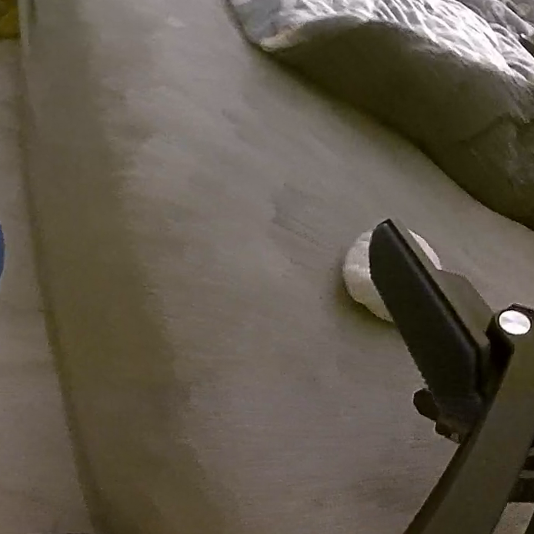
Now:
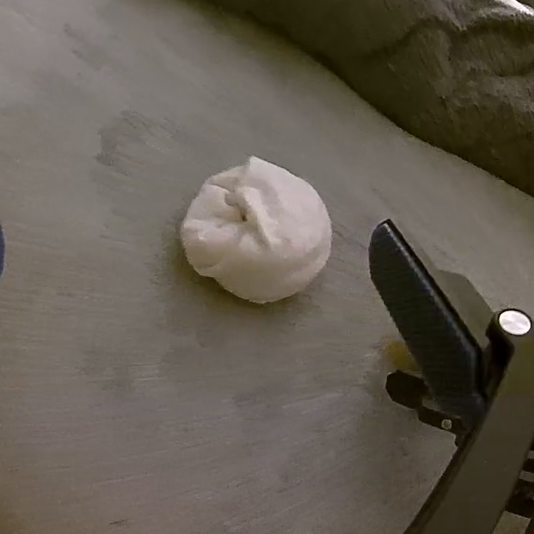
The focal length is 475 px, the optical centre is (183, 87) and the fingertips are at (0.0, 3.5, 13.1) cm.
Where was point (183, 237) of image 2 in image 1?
[345, 277]
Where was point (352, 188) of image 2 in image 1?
[451, 250]
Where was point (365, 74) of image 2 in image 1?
[453, 158]
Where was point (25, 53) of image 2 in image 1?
[195, 131]
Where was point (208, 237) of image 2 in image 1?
[367, 276]
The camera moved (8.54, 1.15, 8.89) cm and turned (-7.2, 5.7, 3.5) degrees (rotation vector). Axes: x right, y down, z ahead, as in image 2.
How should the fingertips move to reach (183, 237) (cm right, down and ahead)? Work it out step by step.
Match in image 1: (345, 277)
Lens distortion: too large to triangulate
Depth by eye ≈ 21.5 cm
Right of the camera ≈ 0.0 cm
Down from the camera ≈ 7.0 cm
From the fingertips = (right, down, depth) - fingertips = (0.0, 7.0, 21.5) - (0.0, 3.5, 13.1) = (0.0, 3.5, 8.4) cm
If I closed now, would that point be between the fingertips? no
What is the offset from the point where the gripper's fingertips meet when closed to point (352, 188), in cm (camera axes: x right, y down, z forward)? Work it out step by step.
Match in image 1: (451, 250)
Lens distortion: too large to triangulate
Depth by eye ≈ 28.1 cm
Right of the camera ≈ 10.7 cm
Down from the camera ≈ 6.3 cm
From the fingertips = (right, down, depth) - fingertips = (10.7, 6.3, 28.1) - (0.0, 3.5, 13.1) = (10.7, 2.8, 15.0) cm
If I closed now, would that point be between the fingertips? no
